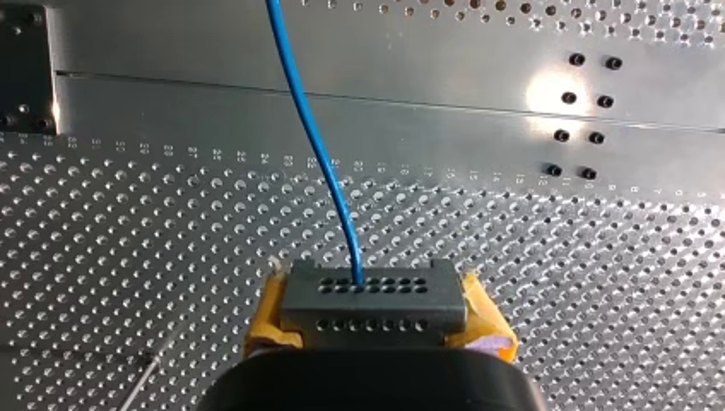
**How far apart, point to point, are point (703, 158) and point (31, 375) (centimetres)?**
64.5 cm

**Depth estimate for point (602, 158), please. (Unit: centimetres)**
43.9 cm

**how much further back is point (31, 375) compared to point (689, 23)
(Unit: centimetres)**
9.1 cm

